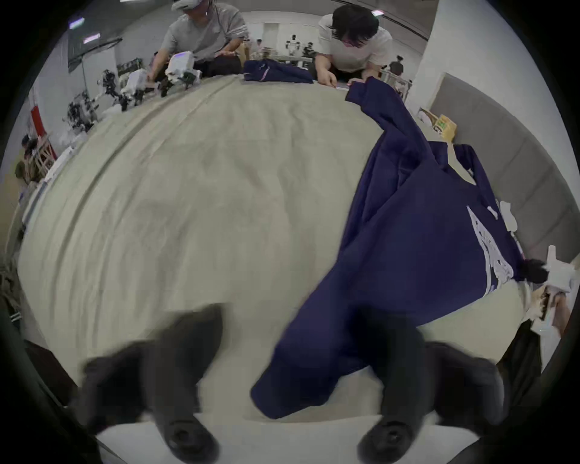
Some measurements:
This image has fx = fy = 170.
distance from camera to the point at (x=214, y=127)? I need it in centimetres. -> 24.2 centimetres, roughly.
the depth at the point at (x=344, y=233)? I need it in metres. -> Roughly 0.162 metres from the viewpoint.
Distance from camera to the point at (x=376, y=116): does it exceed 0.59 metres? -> nope
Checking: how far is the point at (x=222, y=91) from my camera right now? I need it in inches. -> 15.1 inches.
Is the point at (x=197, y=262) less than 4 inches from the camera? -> nope
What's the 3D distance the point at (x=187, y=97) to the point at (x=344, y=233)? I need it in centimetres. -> Looks like 60.5 centimetres.
